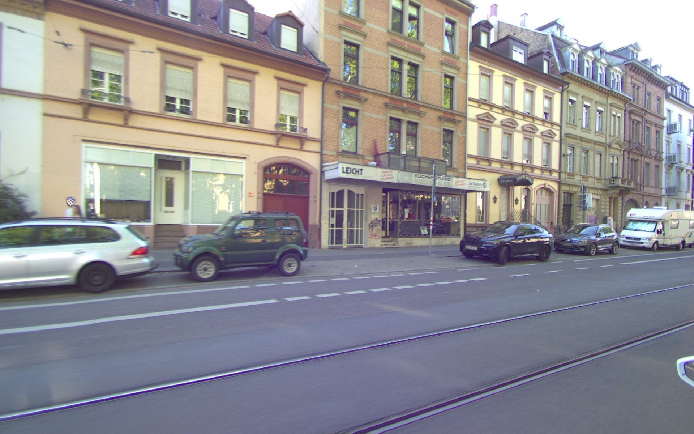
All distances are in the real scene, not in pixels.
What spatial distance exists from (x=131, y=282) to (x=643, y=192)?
4664 centimetres

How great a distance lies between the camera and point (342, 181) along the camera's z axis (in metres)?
18.1

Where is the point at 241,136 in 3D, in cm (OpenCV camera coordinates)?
(-468, -344, 1540)

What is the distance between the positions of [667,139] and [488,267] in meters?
44.0

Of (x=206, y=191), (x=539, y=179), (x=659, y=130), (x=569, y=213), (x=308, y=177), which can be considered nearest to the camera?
(x=206, y=191)

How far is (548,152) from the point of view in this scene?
28050 millimetres

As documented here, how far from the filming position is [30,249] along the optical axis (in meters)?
6.92

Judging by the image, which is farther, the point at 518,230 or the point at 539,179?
the point at 539,179

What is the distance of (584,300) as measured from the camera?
6782mm

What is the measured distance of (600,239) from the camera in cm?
1998

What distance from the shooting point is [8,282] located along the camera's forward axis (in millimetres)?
6793

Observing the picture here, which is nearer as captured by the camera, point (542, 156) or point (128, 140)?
point (128, 140)

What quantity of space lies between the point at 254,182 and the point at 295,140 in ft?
9.10

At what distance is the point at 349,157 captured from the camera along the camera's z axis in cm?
1830

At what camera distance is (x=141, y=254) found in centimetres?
798

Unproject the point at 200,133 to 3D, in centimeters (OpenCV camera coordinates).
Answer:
(-606, -336, 1444)

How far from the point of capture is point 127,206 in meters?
13.9

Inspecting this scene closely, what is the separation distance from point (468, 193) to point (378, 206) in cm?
738

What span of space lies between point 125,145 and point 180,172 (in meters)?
2.34

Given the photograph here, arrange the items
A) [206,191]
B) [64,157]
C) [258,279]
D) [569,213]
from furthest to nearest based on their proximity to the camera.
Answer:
1. [569,213]
2. [206,191]
3. [64,157]
4. [258,279]

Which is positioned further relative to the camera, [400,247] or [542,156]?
[542,156]

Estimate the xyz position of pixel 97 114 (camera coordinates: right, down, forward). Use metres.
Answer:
(-9.01, -3.62, 12.69)

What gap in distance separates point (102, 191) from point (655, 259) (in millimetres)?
22536
